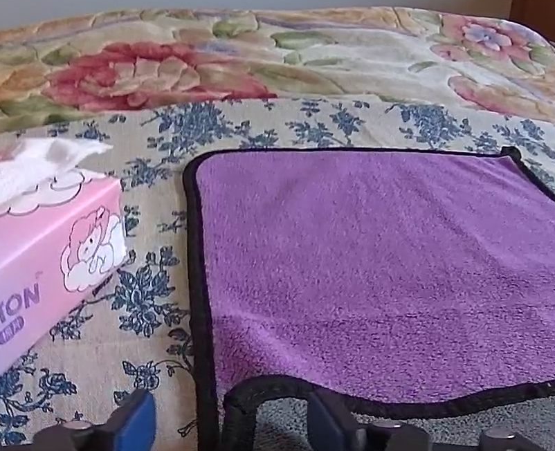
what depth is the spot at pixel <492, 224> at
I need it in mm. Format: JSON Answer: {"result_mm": 327}
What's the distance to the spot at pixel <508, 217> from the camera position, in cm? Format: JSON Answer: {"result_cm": 33.8}
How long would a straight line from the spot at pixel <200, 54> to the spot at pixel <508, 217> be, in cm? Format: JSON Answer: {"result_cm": 47.0}
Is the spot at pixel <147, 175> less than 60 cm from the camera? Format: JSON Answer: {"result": true}
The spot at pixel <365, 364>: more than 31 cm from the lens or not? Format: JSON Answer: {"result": false}
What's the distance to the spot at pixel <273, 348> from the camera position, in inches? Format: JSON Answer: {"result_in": 8.3}
